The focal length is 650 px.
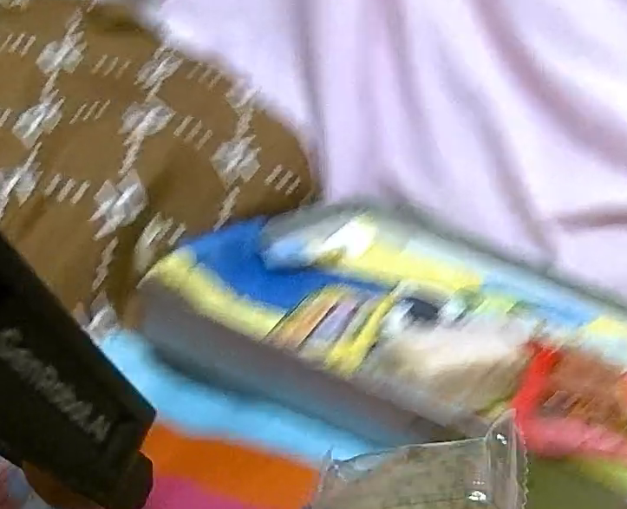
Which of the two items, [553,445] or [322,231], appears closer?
[553,445]

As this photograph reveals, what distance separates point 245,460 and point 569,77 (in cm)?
38.4

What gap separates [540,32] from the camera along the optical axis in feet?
1.58

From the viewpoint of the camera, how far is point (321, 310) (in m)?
0.36

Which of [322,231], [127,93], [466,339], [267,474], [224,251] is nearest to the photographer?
[267,474]

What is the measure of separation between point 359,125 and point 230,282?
0.691ft

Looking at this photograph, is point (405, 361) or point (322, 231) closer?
point (405, 361)

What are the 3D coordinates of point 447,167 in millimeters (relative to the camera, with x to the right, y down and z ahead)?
(102, -70, 494)

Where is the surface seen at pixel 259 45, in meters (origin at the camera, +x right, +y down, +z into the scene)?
(-0.051, -0.190, 0.559)

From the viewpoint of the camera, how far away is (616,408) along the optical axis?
25.0cm

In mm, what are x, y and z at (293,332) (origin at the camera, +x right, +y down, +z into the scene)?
(-10, 39, 322)

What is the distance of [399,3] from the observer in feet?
1.70

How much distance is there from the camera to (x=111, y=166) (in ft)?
1.23

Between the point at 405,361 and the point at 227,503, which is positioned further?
the point at 405,361

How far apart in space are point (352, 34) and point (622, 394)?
37.1cm

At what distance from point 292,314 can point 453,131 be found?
231 mm

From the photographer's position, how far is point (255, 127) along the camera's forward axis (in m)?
0.46

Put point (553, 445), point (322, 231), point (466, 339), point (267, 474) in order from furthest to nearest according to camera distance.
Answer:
point (322, 231) > point (466, 339) > point (267, 474) > point (553, 445)

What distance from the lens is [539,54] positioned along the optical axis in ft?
1.57

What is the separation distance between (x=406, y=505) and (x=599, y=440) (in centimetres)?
13.4

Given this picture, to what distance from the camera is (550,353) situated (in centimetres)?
30.8

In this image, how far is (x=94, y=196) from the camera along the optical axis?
358 mm

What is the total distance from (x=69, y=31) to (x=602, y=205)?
425 mm
